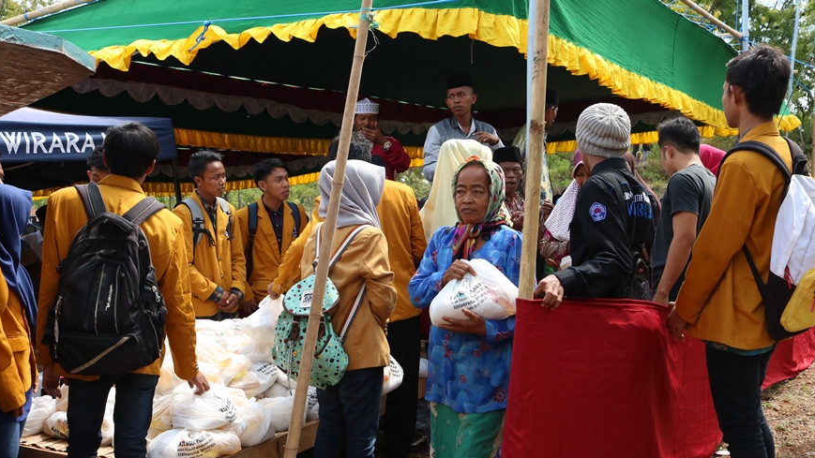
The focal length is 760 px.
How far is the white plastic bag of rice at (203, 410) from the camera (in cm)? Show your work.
Edge pixels: (171, 404), (246, 403)
Physical size ≈ 36.1 cm
Apparent size = √((246 - 171)² + (404 - 403)²) = 75 px
Depth = focal length × physical size / apparent size = 760 × 36.1 / 75 = 365.8 cm
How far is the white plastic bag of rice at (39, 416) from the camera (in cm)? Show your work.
Edge pixels: (47, 395), (34, 434)
Physical size ≈ 21.8 cm
Apparent size = √((47 - 34)² + (434 - 395)²) = 41 px
Depth = focal length × physical size / apparent size = 760 × 21.8 / 41 = 404.1 cm
